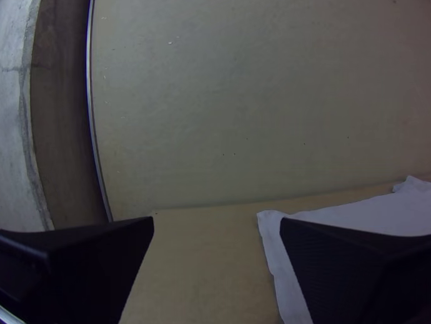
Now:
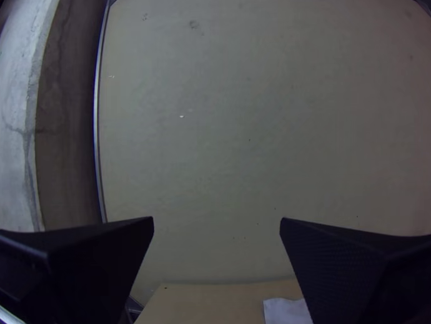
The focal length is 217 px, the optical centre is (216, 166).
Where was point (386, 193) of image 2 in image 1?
[377, 119]
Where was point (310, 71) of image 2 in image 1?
[292, 3]
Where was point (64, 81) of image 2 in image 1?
[59, 24]
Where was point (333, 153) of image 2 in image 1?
[319, 74]
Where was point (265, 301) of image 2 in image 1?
[259, 214]
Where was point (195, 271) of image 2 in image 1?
[186, 196]
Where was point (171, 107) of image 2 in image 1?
[160, 36]
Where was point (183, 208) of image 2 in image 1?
[172, 128]
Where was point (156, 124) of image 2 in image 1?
[146, 52]
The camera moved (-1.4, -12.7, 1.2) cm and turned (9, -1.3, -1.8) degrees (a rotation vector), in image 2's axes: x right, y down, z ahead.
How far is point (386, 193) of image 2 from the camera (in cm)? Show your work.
Match in image 1: (377, 119)
Lens distortion: too large to triangulate
Estimated depth ≈ 49.6 cm
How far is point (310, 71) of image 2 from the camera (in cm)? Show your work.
Match in image 1: (292, 3)
Lens distortion: too large to triangulate
Estimated depth ≈ 51.7 cm
